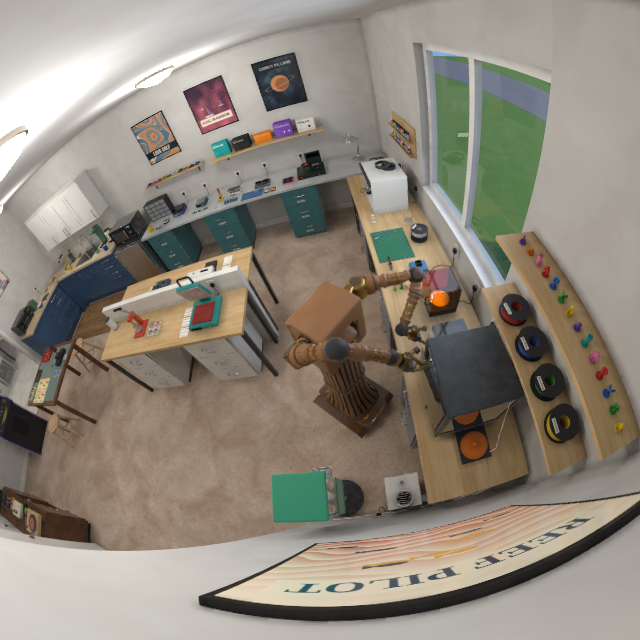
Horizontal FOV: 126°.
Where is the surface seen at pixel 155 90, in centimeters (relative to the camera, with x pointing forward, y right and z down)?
(240.8, -204.7, -285.6)

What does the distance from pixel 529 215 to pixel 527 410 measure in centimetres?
98.6

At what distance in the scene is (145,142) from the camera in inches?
115.88

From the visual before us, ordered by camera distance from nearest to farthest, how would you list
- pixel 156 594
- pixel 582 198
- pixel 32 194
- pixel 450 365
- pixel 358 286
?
pixel 156 594 < pixel 582 198 < pixel 450 365 < pixel 358 286 < pixel 32 194

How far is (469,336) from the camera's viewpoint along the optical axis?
1.274 metres

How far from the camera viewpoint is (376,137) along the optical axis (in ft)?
10.917

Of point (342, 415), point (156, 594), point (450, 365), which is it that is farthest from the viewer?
point (342, 415)

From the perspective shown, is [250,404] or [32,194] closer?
[250,404]

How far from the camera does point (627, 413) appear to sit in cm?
49.0

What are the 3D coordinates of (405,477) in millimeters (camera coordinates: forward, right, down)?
(1639, 553, 1019)

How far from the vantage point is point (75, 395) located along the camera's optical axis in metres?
3.338

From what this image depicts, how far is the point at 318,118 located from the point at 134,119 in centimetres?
247.0

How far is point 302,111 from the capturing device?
2.988 metres

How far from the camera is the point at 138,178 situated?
11.050 ft

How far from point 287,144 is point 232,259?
1.894m

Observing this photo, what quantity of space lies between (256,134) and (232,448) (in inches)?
141.23

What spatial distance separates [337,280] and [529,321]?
248.2 cm

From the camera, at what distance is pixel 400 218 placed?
8.274 ft

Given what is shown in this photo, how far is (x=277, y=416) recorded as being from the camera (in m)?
2.606

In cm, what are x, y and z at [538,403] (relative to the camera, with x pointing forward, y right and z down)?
(89.0, 86.2, 32.9)

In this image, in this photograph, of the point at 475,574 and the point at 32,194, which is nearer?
the point at 475,574

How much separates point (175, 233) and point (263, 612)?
4.341 metres
